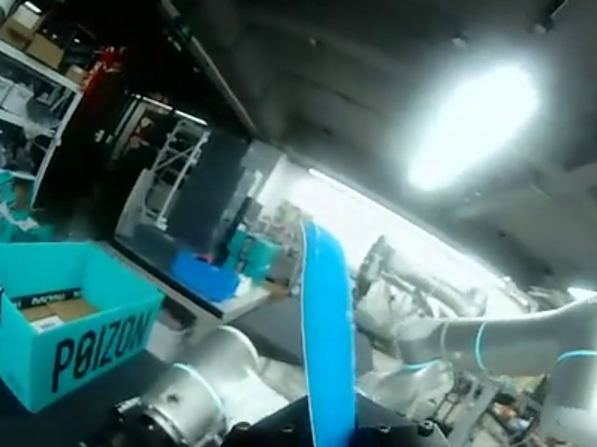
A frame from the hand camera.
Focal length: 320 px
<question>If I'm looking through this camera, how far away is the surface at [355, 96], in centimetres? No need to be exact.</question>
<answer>401 cm, roughly.</answer>
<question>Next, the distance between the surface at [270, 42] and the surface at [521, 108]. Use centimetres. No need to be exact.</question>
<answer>Estimated: 322 cm.</answer>
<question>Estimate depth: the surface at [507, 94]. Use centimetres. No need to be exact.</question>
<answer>I'd say 171 cm.</answer>
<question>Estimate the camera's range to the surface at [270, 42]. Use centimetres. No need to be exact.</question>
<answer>The camera is 376 cm from the surface at [270, 42].</answer>
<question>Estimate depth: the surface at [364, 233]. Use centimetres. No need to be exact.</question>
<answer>591 cm from the camera.</answer>
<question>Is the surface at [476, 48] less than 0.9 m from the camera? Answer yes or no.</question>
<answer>no</answer>
